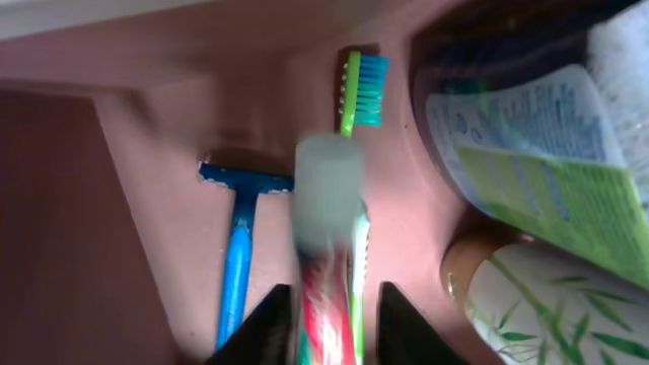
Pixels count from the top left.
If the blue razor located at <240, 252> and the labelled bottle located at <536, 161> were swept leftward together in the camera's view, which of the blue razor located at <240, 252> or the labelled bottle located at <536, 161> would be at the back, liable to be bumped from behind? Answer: the labelled bottle
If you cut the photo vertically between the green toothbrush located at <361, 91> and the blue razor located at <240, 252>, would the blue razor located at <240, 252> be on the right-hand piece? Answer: no
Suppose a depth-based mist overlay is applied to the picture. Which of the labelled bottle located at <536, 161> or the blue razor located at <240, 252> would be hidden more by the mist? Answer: the blue razor
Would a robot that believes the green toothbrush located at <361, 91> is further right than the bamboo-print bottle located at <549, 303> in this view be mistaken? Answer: yes
